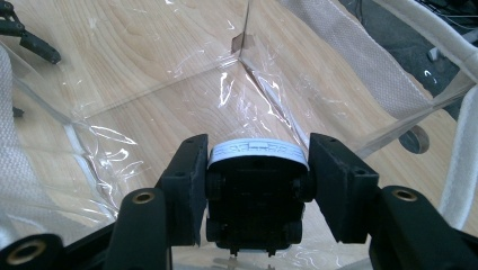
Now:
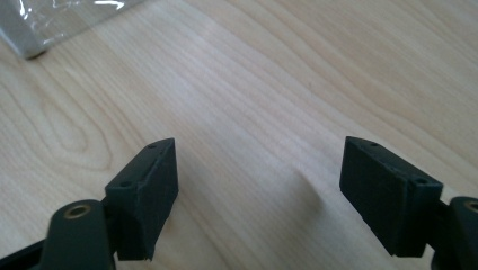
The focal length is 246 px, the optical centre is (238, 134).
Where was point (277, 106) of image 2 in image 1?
out of view
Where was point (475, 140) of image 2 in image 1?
out of view
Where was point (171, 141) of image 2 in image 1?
on the gripper
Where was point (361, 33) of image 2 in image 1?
out of view
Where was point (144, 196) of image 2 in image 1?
on the gripper
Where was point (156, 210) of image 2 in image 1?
on the gripper
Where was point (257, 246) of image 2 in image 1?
out of view
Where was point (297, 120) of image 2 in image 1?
out of view
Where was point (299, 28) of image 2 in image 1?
out of view
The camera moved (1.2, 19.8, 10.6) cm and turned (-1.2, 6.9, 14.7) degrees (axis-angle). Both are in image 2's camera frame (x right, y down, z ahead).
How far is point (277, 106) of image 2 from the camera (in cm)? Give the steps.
Same point in image 1: out of view, so can't triangulate
Estimated depth ≈ 13.0 cm
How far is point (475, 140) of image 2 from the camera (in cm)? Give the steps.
Same point in image 1: out of view, so can't triangulate
Estimated depth ≈ 14.1 cm
